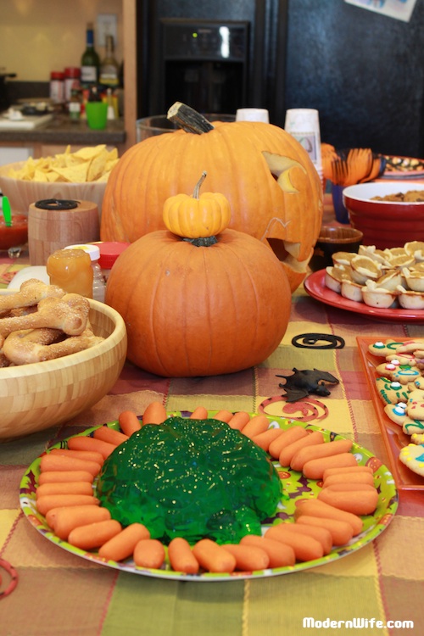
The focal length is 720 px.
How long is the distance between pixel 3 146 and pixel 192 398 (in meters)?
2.91

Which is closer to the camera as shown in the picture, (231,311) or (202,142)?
(231,311)

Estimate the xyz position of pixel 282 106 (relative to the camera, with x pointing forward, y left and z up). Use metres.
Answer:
(3.57, -0.35, 1.04)

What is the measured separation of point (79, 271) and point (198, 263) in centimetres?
18

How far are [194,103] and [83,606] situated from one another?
10.4 ft

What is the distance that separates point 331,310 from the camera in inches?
56.2

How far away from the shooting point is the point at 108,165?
178 cm

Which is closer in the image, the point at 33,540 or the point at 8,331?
the point at 33,540

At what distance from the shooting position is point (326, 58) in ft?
11.6

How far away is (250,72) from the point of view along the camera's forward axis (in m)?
3.56

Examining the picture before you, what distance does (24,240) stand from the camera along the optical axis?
1.71 metres

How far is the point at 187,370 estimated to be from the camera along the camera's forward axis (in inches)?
43.9

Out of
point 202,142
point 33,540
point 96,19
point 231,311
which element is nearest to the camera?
point 33,540

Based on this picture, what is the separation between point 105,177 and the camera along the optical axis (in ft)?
5.65

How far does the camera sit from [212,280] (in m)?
1.08

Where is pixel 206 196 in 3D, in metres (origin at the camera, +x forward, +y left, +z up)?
(1.12, 0.01, 0.19)

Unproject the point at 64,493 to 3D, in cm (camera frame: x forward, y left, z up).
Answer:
(73, 15, -18)

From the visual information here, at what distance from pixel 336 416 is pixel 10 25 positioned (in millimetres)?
4071

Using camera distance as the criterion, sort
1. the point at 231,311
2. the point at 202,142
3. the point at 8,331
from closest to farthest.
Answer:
the point at 8,331 → the point at 231,311 → the point at 202,142

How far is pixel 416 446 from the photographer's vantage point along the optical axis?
0.83 m

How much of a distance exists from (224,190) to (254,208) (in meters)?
0.07

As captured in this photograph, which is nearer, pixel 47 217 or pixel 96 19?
pixel 47 217

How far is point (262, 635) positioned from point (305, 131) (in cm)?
145
